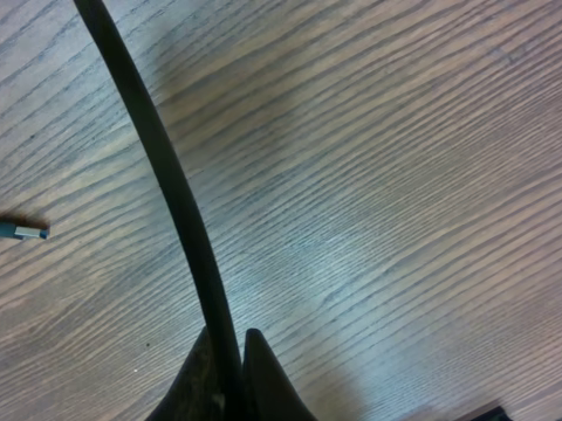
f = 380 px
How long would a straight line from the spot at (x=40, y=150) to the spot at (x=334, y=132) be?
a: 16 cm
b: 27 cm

a

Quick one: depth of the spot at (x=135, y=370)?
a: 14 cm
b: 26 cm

b

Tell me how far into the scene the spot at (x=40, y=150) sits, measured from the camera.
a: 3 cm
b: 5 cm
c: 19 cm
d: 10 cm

c

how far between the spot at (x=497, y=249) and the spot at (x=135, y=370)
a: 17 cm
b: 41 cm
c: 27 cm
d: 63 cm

c

